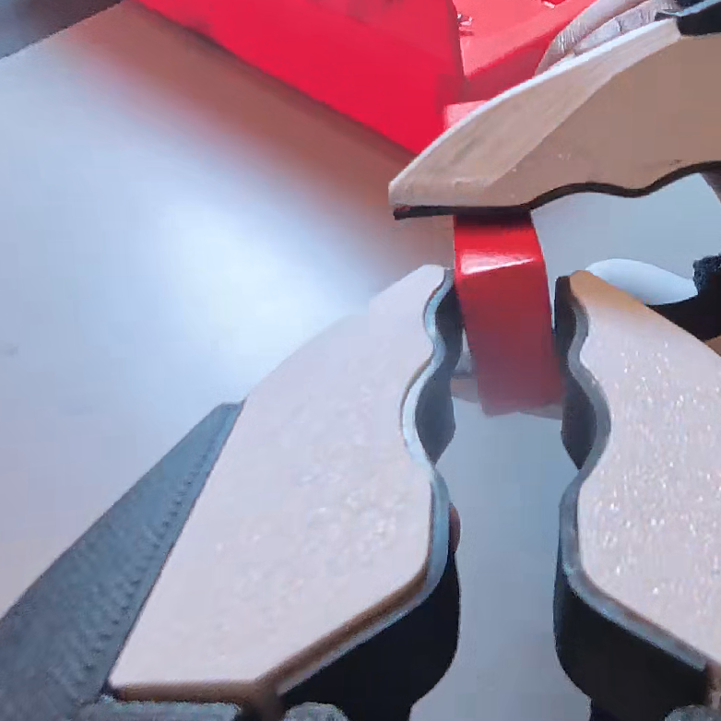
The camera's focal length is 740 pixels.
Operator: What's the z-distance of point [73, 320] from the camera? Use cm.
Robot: Estimated at 27.3 centimeters.
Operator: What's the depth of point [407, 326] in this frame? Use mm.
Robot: Roughly 110 millimeters.
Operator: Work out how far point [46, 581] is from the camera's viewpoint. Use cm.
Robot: It's roughly 8.0 centimeters from the lens.
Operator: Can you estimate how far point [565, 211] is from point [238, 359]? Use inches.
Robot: Estimated: 6.1 inches.
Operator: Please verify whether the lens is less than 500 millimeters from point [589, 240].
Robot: yes
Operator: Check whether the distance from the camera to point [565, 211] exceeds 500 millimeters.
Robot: no
